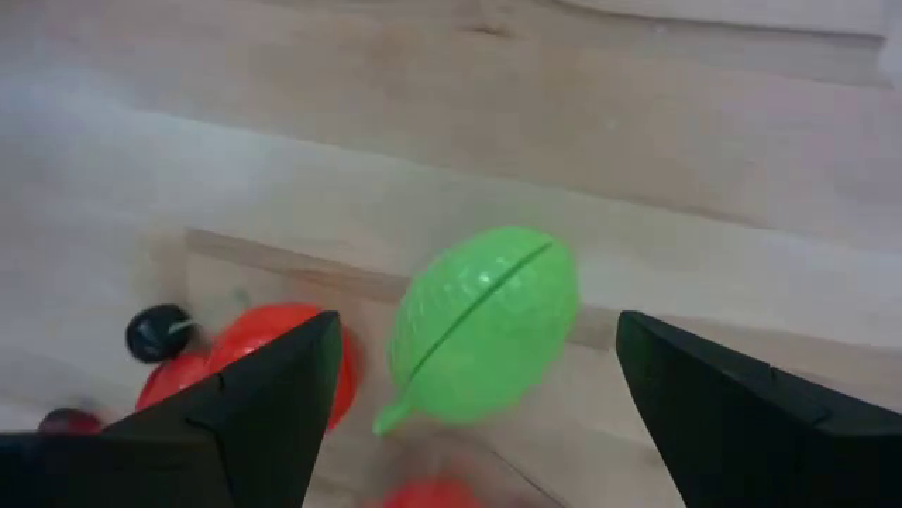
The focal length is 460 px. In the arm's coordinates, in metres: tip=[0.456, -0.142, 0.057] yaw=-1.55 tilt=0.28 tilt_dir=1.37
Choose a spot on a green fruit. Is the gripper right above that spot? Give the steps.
Green fruit: pixel (486, 312)
Where the gripper would land: (504, 305)
Gap right in the picture: about -0.005 m
Gap up in the picture: about -0.003 m
Picture right, in the arm's axes = (cos(yaw), sin(yaw)) = (cos(-1.55), sin(-1.55)) = (0.021, -1.000)
Picture up, in the arm's axes = (-sin(yaw), cos(yaw)) = (1.000, 0.021)
Move = gap right * picture right + gap up * picture up = -0.005 * (0.021, -1.000) + (-0.003) * (1.000, 0.021) = (-0.003, 0.005) m
Goal = tip + move = (0.456, -0.142) + (-0.003, 0.005) = (0.453, -0.137) m
Distance to move = sqrt((-0.003)^2 + 0.005^2) = 0.006 m
Lined up (within 0.02 m)? 0.006 < 0.02, so yes
